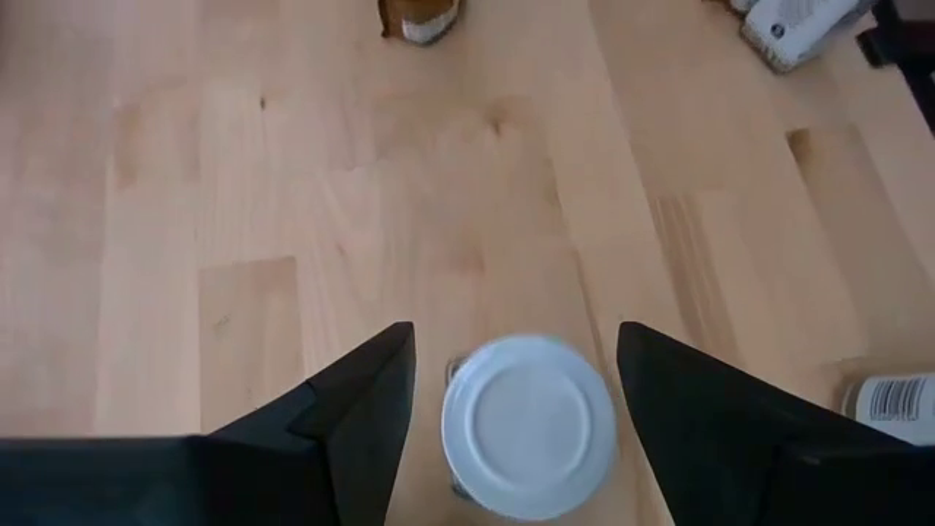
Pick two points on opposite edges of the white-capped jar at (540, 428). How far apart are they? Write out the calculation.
Physical size ≈ 4.4 cm
Edges: (441, 428), (615, 428)
Size in the image = 615 − 441 = 174 px
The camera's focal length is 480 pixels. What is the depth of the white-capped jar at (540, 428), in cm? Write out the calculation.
Distance = focal length × physical size ÷ size in the image = 480 × 4.4 ÷ 174 = 12.1 cm
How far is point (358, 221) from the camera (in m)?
0.245
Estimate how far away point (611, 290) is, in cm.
24.0
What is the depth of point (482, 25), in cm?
28.6
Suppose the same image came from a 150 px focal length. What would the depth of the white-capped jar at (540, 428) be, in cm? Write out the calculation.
Distance = focal length × physical size ÷ size in the image = 150 × 4.4 ÷ 174 = 3.8 cm
